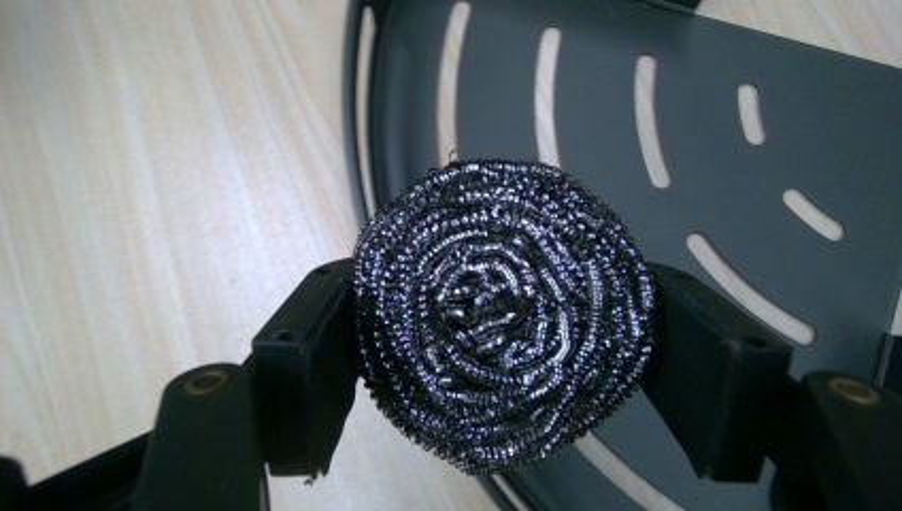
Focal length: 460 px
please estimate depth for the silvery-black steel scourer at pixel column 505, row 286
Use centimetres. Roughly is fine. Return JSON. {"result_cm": 7}
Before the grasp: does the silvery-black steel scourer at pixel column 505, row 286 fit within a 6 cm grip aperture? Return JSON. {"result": true}
